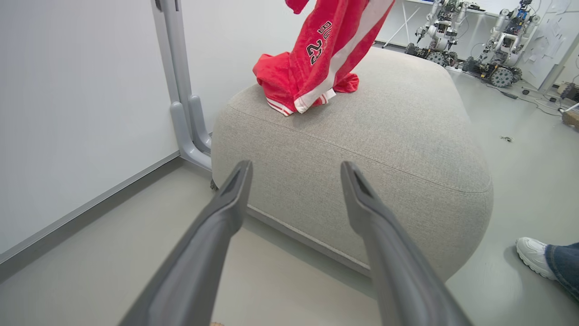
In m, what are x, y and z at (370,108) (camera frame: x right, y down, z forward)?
(0.163, -0.132, 0.455)

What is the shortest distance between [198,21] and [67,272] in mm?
730

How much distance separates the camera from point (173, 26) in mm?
568

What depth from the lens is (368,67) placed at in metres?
0.680

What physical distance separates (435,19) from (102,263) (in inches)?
141.85

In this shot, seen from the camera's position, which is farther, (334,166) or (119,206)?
(119,206)

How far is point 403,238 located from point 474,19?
12.724 ft

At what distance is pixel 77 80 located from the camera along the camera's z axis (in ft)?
1.399

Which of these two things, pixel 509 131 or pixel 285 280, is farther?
pixel 509 131

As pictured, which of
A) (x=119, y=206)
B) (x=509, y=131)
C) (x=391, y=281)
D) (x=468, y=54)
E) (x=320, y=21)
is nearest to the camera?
(x=391, y=281)

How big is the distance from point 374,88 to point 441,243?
37.8cm

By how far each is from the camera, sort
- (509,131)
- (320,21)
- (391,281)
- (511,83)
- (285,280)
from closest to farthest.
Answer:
(391,281), (320,21), (285,280), (509,131), (511,83)

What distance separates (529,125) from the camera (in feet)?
5.070

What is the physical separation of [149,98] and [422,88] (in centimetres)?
74.6

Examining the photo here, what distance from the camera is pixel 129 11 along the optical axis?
46.5 cm

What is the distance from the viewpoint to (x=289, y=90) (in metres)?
0.414

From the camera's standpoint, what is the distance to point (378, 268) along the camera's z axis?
0.069 meters

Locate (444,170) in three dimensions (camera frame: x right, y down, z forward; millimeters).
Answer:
(251, -3, 356)

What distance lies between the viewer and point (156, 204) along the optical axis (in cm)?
64.4

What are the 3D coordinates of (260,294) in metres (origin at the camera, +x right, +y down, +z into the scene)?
(-0.072, 0.278, 0.493)

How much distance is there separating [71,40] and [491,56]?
11.749 ft

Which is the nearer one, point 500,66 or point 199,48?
point 199,48

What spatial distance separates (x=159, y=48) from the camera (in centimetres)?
55.9
